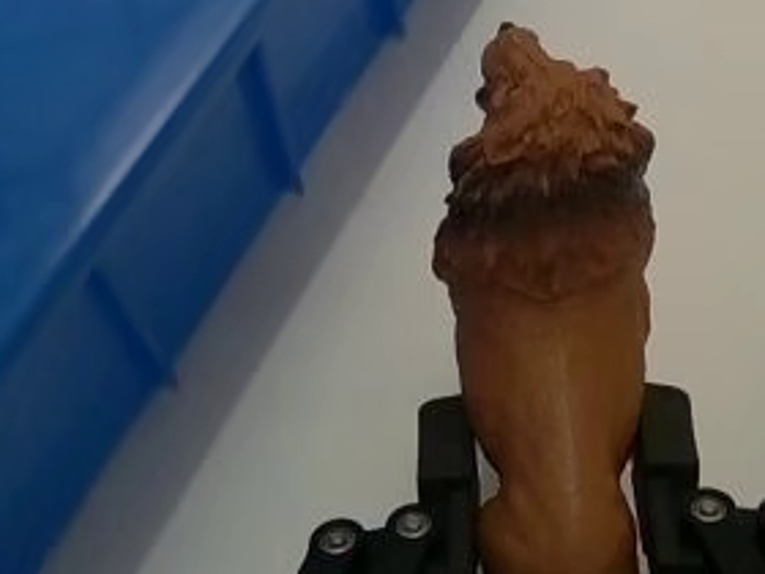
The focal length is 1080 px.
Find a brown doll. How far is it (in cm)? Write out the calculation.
Location: (553, 291)
Edges: (454, 331), (645, 340)
Size in the image = √((645 - 454)² + (340 - 331)²) = 191 px
Real size ≈ 2.9 cm
Depth = focal length · real size / size in the image = 1080 · 2.9 / 191 = 16.4 cm
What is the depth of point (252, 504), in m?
0.196
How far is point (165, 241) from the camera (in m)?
0.183
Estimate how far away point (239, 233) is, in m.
0.214
